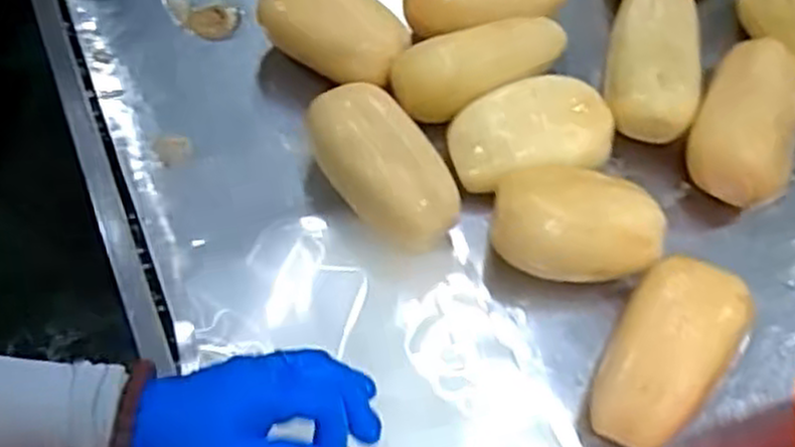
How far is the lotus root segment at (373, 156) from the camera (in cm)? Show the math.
Opposite edges: (320, 94), (444, 237)
Physical size ≈ 15.0 cm
Size in the image = √((444 − 320)² + (237 − 94)²) = 189 px
Focal length ≈ 790 px
Depth = focal length × physical size ÷ size in the image = 790 × 15.0 ÷ 189 = 62.7 cm
